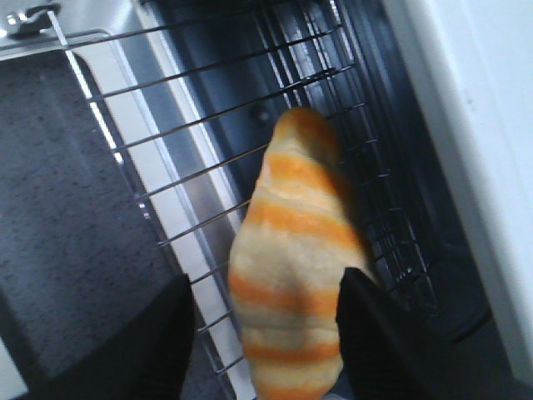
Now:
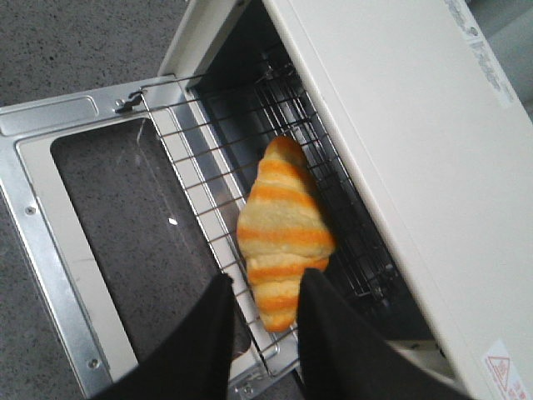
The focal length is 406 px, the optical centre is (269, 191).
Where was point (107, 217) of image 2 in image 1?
[9, 218]
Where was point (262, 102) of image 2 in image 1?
[266, 40]
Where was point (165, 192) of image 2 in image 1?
[108, 171]
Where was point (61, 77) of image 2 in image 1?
out of view
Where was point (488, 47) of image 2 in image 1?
out of view
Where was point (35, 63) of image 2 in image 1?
out of view
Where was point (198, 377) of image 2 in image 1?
on the gripper
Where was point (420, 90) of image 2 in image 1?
out of view
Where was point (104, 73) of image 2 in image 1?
out of view
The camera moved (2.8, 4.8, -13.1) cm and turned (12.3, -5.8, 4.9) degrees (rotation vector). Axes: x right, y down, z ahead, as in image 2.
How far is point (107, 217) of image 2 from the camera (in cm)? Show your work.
In image 1: (9, 218)
Lens distortion: small
Without the rotation = (9, 218) rotated by (-12.3, 5.8, -4.9) degrees = (61, 324)
Parallax in y = 324 − 217 = 107 px
Pixels from centre = 324 − 191 = 133 px
Depth = (focal length × move down − pixels from centre × move ahead) / parallax = (406 × 4.8 − 133 × (-13.1)) / 107 = (1948.8 − (-1742.3)) / 107 = 3691.1 / 107 = 34.5 cm
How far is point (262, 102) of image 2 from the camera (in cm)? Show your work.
In image 1: (266, 40)
Lens distortion: small
Without the rotation = (266, 40) rotated by (-12.3, 5.8, -4.9) degrees = (298, 132)
Parallax in x = 298 − 262 = 36 px
Pixels from centre = 298 − 269 = 29 px
Depth = (focal length × move right − pixels from centre × move ahead) / parallax = (406 × 2.8 − 29 × (-13.1)) / 36 = (1136.8 − (-379.9)) / 36 = 1516.7 / 36 = 42.1 cm
